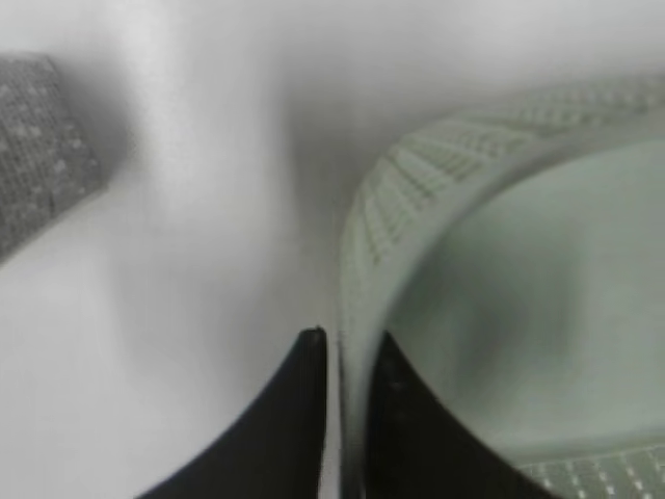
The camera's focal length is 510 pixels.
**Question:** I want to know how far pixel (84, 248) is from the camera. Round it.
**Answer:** Looks like 15 cm.

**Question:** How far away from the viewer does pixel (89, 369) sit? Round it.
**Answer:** It's 16 cm away.

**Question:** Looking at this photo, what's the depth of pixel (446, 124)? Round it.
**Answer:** It's roughly 15 cm from the lens.

